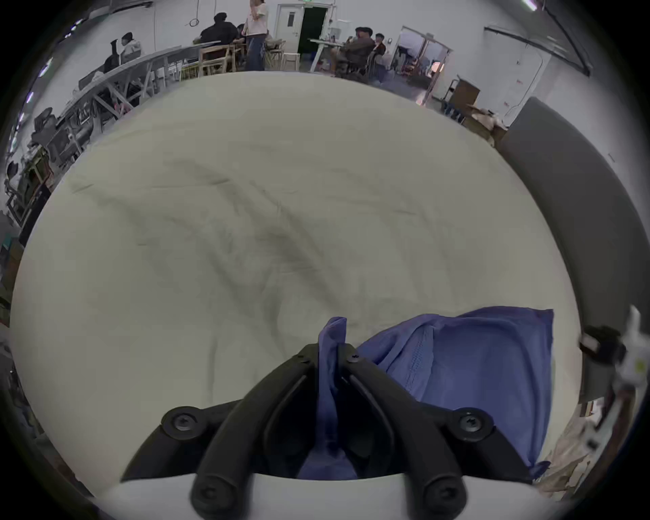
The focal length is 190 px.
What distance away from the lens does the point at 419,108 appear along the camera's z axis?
0.650 meters

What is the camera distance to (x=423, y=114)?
0.599 meters
